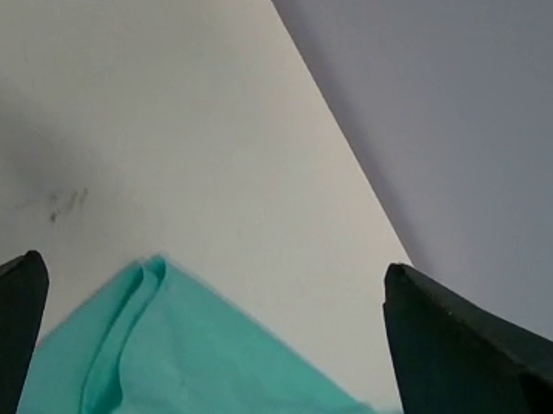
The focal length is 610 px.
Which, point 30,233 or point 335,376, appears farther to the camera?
point 335,376

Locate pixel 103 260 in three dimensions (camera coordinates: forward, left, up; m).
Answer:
(0.333, 0.097, -0.030)

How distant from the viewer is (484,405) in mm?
92

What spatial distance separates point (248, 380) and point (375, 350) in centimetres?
14.6

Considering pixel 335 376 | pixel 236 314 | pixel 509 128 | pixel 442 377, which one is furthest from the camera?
pixel 335 376

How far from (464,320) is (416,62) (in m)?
0.25

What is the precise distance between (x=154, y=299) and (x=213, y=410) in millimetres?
100

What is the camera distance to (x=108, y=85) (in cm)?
31.0

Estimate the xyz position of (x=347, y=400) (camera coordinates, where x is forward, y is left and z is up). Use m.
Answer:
(0.518, -0.060, -0.165)

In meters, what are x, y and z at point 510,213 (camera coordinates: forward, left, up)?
(0.390, -0.147, -0.004)

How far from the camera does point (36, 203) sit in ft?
0.98

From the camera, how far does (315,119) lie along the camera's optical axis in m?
0.41

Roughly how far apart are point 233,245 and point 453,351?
0.29 meters

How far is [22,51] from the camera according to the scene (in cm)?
27.7

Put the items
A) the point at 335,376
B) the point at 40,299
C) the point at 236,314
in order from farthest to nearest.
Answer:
the point at 335,376 → the point at 236,314 → the point at 40,299

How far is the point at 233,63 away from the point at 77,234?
0.14 metres

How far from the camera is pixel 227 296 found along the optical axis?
0.40 metres

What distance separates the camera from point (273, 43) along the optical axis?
37.6 centimetres

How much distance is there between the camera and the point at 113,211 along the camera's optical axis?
33.0 cm

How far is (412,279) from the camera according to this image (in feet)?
0.43

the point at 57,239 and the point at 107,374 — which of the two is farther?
the point at 107,374

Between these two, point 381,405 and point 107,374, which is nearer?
point 107,374

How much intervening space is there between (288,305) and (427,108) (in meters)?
0.17
